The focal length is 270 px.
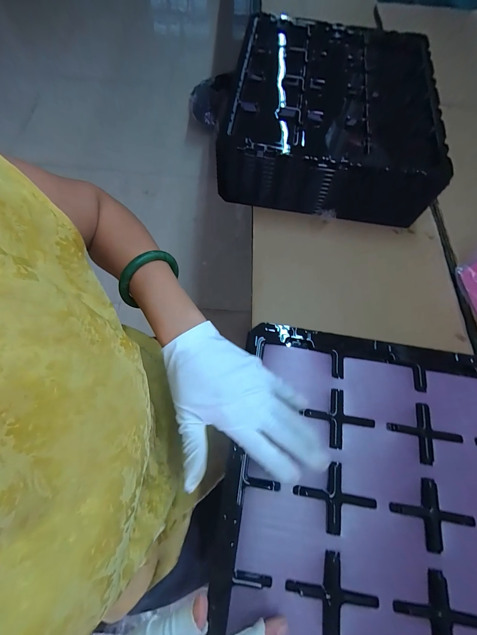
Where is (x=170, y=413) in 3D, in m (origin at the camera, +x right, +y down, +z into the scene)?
(-0.099, 0.139, 0.391)

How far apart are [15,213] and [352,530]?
412 mm

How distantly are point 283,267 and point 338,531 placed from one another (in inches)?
13.84

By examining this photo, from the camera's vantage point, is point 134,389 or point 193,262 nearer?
point 134,389

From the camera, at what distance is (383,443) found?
1.045ft

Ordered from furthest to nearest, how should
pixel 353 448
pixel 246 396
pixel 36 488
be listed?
pixel 353 448 → pixel 246 396 → pixel 36 488

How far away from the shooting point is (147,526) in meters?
0.267

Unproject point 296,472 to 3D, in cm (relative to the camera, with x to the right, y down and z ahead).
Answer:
(5.7, 15.1, 26.2)

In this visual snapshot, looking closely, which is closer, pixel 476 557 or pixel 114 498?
pixel 114 498

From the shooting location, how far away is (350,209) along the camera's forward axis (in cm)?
45.4

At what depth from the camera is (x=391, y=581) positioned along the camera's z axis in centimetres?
27.2

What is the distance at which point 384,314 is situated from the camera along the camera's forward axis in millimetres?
430

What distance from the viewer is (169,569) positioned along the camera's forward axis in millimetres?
374

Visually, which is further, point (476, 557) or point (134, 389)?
point (476, 557)

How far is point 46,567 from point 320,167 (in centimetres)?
50.1

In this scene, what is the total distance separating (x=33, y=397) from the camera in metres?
0.171

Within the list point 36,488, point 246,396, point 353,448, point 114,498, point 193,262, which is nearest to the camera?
point 36,488

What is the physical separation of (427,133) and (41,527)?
641mm

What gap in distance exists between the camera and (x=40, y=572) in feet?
0.530

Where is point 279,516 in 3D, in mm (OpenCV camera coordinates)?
(44, 212, 287)

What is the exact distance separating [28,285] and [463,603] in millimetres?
474

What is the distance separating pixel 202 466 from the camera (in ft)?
0.830

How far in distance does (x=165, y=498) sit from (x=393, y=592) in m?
0.248
